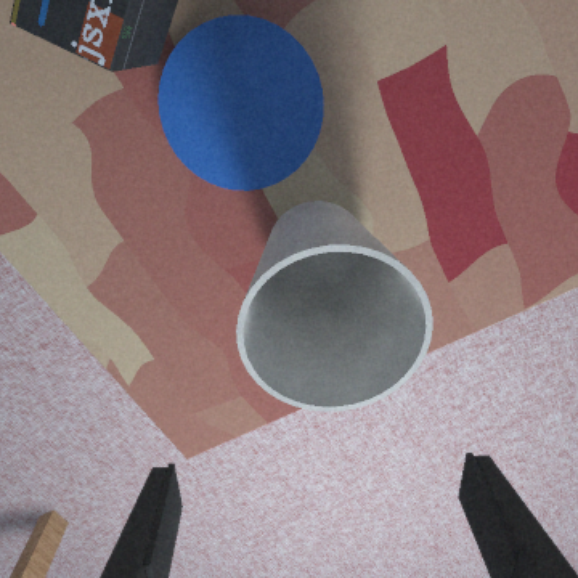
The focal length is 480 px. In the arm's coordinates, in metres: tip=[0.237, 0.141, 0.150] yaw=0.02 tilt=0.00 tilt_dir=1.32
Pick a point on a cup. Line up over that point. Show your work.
Cup: at (331, 313)
Spot straight below the gripper: (294, 241)
Gap right in the image ~ 0.020 m
Gap up in the image ~ -0.036 m
Image right, in the arm's axes = (cos(yaw), sin(yaw)) = (cos(0.02), sin(0.02)) = (1.000, 0.020)
Image up, in the arm's axes = (-sin(yaw), cos(yaw)) = (-0.020, 1.000)
Move = gap right * image right + gap up * image up = 0.020 * (1.000, 0.020) + (-0.036) * (-0.020, 1.000) = (0.021, -0.036) m
Goal = tip + move = (0.237, 0.141) + (0.021, -0.036) = (0.258, 0.105) m
Distance to move = sqrt(0.021**2 + (-0.036)**2) = 0.042 m
Lined up before moving (within 0.02 m)? 0.042 >= 0.02, so no
